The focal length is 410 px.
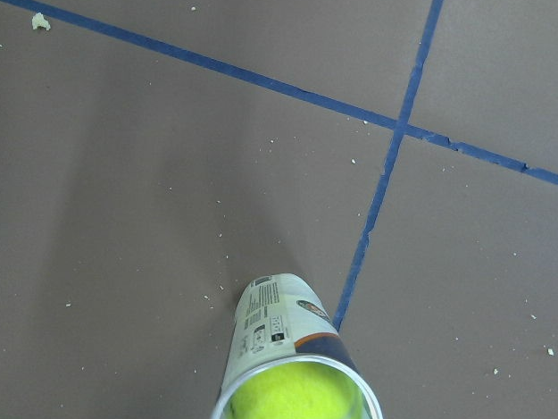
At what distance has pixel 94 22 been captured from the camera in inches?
14.81

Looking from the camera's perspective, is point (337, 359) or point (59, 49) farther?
point (59, 49)

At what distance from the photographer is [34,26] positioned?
37.4cm

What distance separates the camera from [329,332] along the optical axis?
0.785 feet

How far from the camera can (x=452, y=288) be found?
39.8cm

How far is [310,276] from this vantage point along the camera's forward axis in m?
0.39

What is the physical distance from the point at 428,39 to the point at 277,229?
22.8 cm

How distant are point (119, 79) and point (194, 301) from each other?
8.47 inches

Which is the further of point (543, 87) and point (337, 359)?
point (543, 87)

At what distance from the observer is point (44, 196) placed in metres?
0.38

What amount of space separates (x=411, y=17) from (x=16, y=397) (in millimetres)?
511

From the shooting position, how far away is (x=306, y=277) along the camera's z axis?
391mm

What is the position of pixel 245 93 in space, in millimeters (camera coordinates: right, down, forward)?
(-31, -107, 384)

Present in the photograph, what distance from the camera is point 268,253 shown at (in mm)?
389

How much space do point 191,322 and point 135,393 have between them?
0.09 metres

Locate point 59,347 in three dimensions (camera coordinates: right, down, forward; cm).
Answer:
(-20.4, 12.8, 38.4)

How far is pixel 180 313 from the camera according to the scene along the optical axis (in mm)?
387

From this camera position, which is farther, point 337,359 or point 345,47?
point 345,47

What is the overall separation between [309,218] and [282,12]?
0.632ft

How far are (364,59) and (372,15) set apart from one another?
0.135ft

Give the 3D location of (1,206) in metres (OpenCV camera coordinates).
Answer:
(-0.254, -0.002, 0.377)
